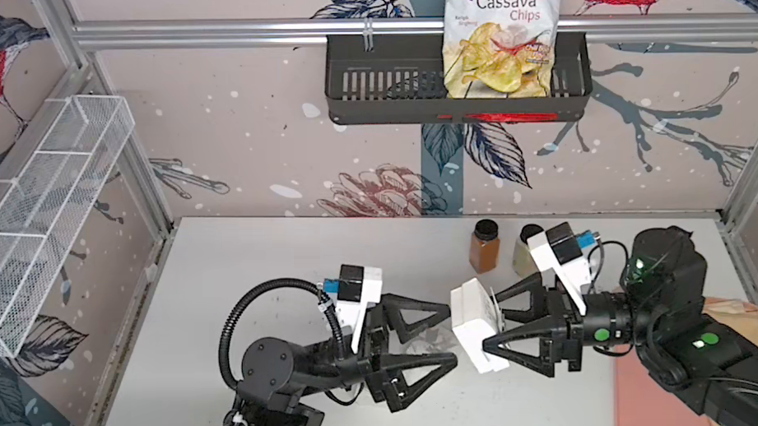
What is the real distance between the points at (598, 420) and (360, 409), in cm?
37.8
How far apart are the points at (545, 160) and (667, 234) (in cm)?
60.5
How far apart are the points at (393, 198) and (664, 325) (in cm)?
74.6
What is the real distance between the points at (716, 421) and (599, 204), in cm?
75.5
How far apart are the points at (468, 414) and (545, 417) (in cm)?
12.1
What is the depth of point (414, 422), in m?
0.96
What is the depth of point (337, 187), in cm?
121.7
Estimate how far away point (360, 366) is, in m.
0.63
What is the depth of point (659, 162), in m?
1.18
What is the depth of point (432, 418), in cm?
95.2
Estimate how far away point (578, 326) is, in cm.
59.8
